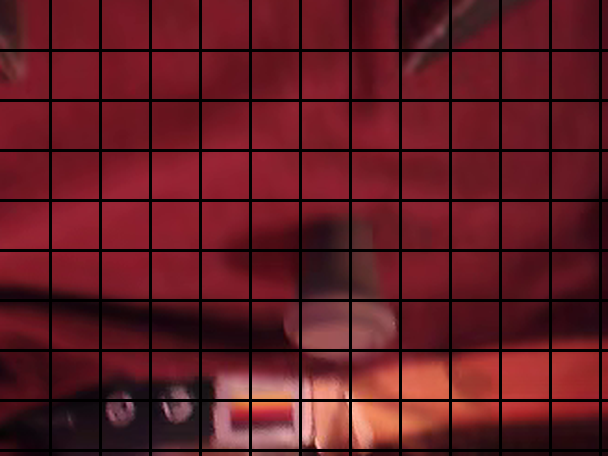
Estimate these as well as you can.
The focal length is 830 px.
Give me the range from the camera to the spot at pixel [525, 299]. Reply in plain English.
About 0.315m.
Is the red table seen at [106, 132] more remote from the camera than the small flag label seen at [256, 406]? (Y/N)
N
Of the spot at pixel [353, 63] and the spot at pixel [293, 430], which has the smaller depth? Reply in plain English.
I'd say the spot at pixel [353, 63].
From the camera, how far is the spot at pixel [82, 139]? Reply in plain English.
Depth: 0.248m.
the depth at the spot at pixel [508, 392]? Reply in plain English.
0.419m or so.
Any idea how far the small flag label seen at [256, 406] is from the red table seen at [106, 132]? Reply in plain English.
My estimate is 0.146m.
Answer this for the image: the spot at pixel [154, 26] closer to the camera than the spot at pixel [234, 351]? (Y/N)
Y
